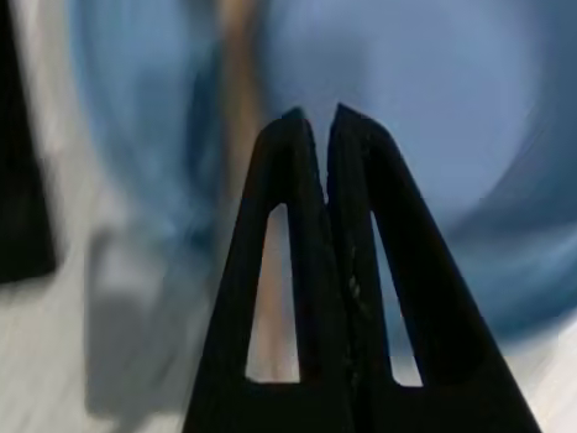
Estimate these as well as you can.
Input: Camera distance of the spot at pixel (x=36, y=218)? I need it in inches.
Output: The camera is 8.6in from the spot at pixel (x=36, y=218).
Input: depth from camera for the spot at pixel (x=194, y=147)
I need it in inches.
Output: 8.7in, roughly.
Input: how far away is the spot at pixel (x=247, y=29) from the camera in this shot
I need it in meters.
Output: That's 0.227m.
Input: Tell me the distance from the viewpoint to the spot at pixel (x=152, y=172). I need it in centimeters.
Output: The camera is 21.4cm from the spot at pixel (x=152, y=172).
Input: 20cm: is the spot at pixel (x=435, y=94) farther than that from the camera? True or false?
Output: True
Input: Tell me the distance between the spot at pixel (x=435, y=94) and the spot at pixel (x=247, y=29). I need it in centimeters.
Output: It comes to 5.9cm.
